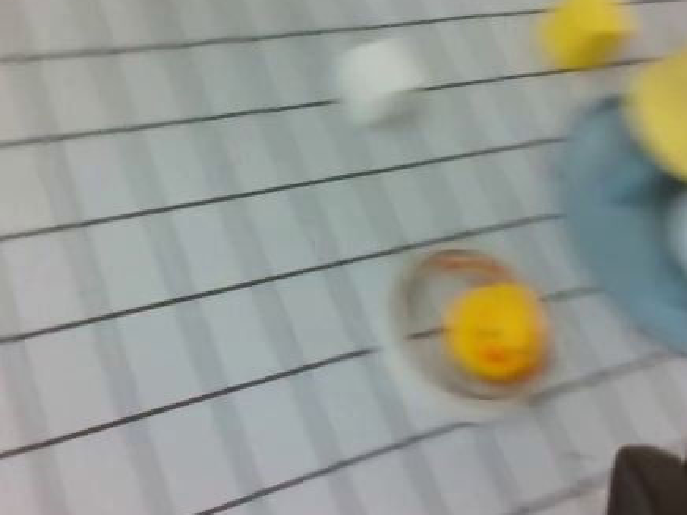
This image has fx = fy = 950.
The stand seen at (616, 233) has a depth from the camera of 496 mm.
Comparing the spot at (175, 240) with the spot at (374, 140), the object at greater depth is the spot at (374, 140).
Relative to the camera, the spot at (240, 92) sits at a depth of 447 mm.
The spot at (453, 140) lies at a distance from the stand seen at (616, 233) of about 97 mm.
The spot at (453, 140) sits 482 mm from the camera.
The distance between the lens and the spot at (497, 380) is 421 mm.
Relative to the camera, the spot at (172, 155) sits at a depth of 417 mm.
